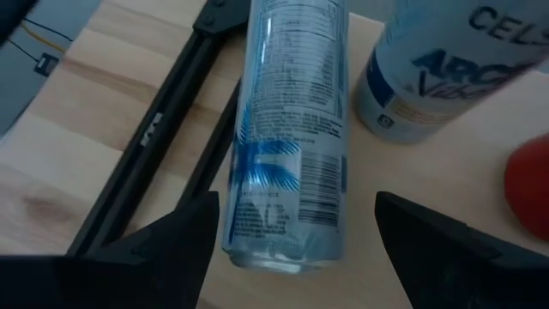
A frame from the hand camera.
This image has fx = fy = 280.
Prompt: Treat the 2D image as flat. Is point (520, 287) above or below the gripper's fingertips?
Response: below

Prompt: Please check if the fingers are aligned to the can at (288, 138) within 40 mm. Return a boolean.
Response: true

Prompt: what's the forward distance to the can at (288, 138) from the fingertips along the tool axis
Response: ~1.3 cm

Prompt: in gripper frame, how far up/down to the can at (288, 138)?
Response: up 2.3 cm

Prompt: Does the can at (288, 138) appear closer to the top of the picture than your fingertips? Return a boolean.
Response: true

